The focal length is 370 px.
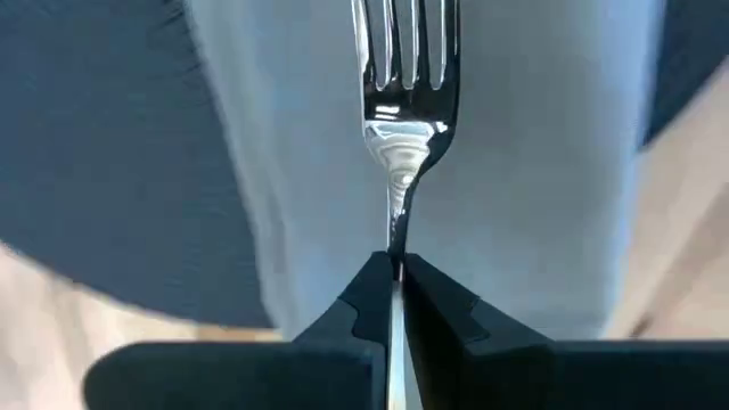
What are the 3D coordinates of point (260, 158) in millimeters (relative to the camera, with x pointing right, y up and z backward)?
(-41, 19, -142)

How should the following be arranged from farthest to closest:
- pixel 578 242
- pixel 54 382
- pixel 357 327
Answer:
pixel 54 382, pixel 578 242, pixel 357 327

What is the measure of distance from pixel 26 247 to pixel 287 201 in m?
0.149

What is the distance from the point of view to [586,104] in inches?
4.41

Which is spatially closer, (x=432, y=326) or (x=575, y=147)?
(x=432, y=326)

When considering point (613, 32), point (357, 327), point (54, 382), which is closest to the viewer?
point (357, 327)

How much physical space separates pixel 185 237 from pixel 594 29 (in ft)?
0.557

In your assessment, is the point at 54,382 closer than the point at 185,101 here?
No

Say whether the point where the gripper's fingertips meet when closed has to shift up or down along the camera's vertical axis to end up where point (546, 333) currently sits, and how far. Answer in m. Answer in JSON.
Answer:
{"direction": "down", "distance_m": 0.031}

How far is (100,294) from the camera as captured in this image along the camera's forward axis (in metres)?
0.191

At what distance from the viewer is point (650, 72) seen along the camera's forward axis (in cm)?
10.5

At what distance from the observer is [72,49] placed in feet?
0.445

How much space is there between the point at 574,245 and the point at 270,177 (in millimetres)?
116

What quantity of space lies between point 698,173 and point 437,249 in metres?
0.086

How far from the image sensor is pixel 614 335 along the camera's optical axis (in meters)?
0.143

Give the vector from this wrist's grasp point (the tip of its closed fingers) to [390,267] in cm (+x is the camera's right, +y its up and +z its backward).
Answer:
(-0.4, 0.4, 1.8)

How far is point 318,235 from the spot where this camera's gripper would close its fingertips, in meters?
0.052

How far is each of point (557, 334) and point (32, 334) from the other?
0.936 feet

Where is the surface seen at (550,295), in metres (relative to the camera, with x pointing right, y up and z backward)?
(0.070, -0.033, -0.141)

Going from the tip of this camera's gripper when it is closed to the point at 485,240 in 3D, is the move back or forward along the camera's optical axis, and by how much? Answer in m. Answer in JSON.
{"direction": "forward", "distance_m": 0.027}

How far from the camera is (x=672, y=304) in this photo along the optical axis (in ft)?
0.438

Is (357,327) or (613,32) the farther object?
(613,32)

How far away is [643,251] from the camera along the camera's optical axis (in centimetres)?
12.8

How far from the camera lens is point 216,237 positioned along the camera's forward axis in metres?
0.160

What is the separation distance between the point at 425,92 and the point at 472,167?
3.9cm

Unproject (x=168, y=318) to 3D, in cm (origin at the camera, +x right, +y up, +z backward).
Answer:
(-10.2, -5.6, -18.8)

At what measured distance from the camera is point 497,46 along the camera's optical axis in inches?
4.35
